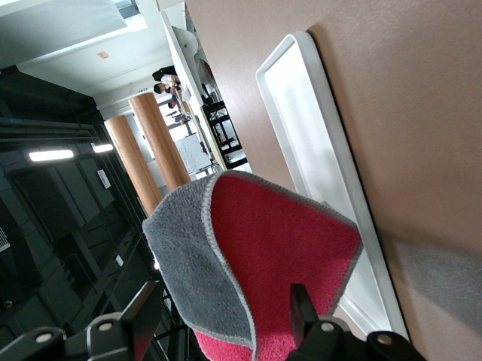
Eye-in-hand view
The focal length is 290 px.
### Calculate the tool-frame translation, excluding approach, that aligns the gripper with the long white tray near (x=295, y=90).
4.5 centimeters to the right, 12.2 centimeters up.

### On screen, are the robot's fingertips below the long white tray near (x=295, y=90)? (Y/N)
Y.

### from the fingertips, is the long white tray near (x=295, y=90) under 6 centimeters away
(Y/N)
N.

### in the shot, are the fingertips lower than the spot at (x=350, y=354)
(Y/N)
N.

